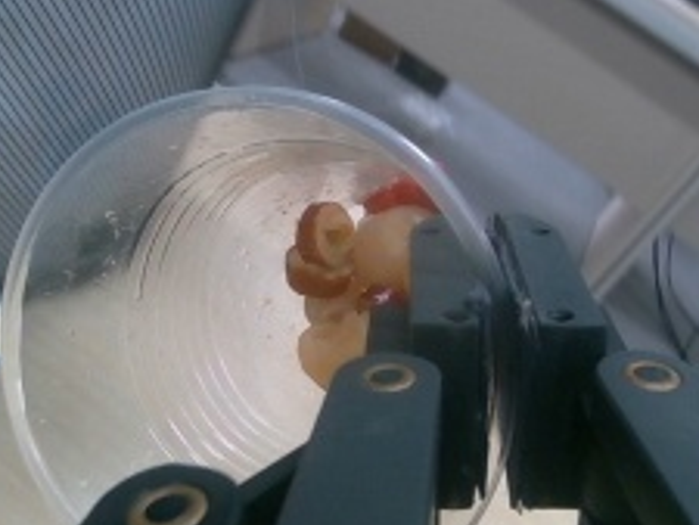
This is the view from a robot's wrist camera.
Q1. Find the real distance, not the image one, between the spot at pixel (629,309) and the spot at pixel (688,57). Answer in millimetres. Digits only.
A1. 741

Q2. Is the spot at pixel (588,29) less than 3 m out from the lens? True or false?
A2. true

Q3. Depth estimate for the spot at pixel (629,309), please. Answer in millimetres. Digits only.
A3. 1807

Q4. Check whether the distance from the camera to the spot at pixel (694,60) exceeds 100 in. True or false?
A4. false

